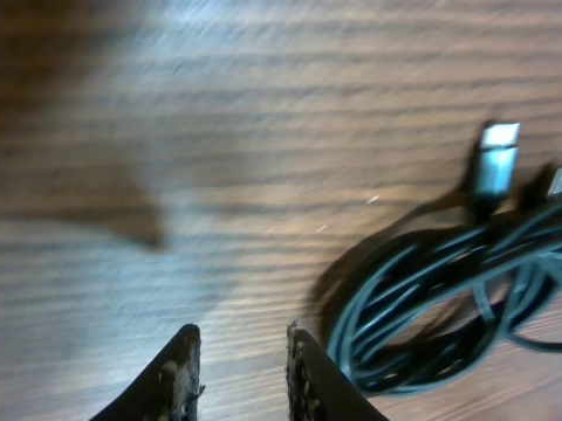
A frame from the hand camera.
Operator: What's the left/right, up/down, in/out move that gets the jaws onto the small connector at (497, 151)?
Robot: right 0.083 m; up 0.035 m; forward 0.051 m
